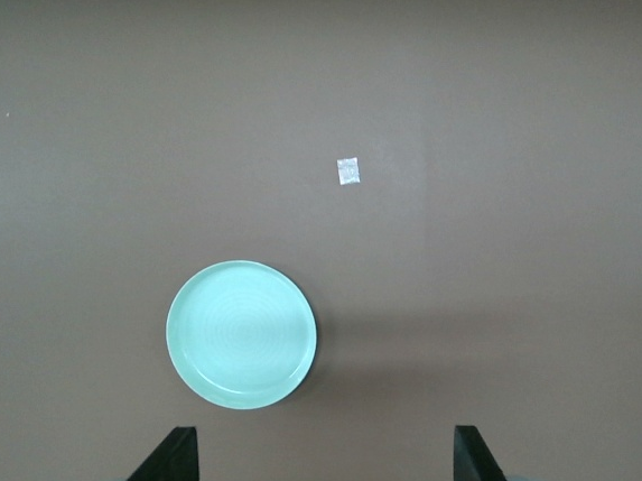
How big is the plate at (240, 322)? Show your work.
Real span ≈ 18.5 cm
Opposite edges: (187, 281), (294, 388)
Apparent span = √((294 - 187)² + (388 - 281)²) = 151 px
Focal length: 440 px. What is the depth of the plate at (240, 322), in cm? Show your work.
Depth = focal length · real span / apparent span = 440 · 18.5 / 151 = 53.9 cm
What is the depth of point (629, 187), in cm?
51.0
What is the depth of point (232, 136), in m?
0.52
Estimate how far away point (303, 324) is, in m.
0.53
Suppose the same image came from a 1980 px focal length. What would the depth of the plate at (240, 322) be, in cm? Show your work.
Depth = focal length · real span / apparent span = 1980 · 18.5 / 151 = 242.6 cm
